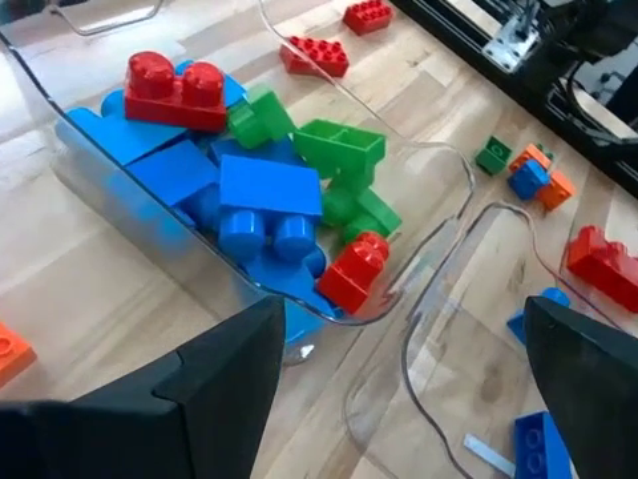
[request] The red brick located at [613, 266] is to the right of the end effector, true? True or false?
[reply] True
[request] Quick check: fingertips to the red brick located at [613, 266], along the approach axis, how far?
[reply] About 30 centimeters
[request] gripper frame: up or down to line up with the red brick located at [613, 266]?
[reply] Down
